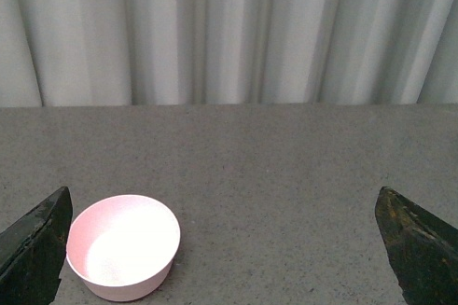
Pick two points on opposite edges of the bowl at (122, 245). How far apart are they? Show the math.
Physical size ≈ 12.4 cm
Edges: (123, 195), (123, 301)
Apparent size = 301 − 195 = 106 px
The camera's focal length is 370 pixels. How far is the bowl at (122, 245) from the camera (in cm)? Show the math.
Distance from the camera = focal length × physical size ÷ apparent size = 370 × 12.4 ÷ 106 = 43.3 cm
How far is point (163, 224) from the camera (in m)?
0.437
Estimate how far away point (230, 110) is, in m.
0.714
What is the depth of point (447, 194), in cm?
52.4
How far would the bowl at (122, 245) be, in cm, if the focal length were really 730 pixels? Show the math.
Distance from the camera = focal length × physical size ÷ apparent size = 730 × 12.4 ÷ 106 = 85.4 cm
